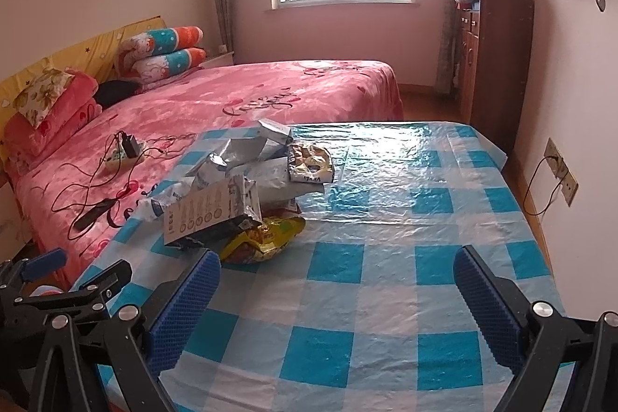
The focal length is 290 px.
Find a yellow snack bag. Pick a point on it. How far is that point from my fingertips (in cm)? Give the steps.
Where the fingertips would meet: pixel (341, 249), depth ≈ 12.9 cm
Yellow snack bag: pixel (254, 245), depth ≈ 28.0 cm
Forward = object depth - fingertip depth = 28.0 - 12.9 = 15.1 cm
Right of the fingertips ≈ -8.7 cm
Down from the fingertips ≈ 4.0 cm
Distance = √(forward² + right² + down²) = √(15.1² + (-8.7)² + 4.0²) = 17.9 cm
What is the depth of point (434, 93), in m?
2.511
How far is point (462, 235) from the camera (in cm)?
31.9
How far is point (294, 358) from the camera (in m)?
0.210
